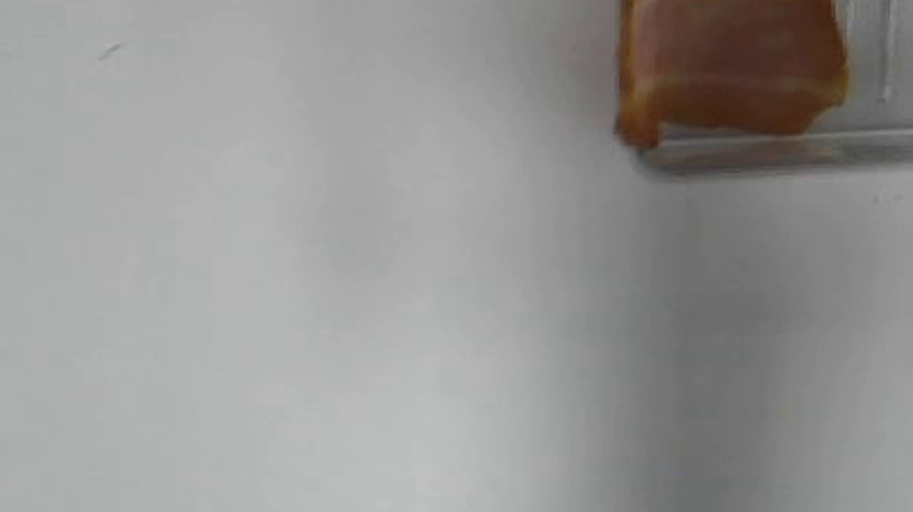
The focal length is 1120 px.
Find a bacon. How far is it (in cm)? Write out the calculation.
Pixel: (731, 44)
Opposite edges: (621, 36), (842, 39)
Span in pixels = sqrt((842 - 621)^2 + (39 - 36)^2) = 221 px
Actual span ≈ 5.8 cm
Depth = focal length * actual span / span in pixels = 1120 * 5.8 / 221 = 29.4 cm
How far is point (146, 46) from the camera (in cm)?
31.1
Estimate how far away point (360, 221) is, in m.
0.317
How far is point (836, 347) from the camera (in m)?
0.319
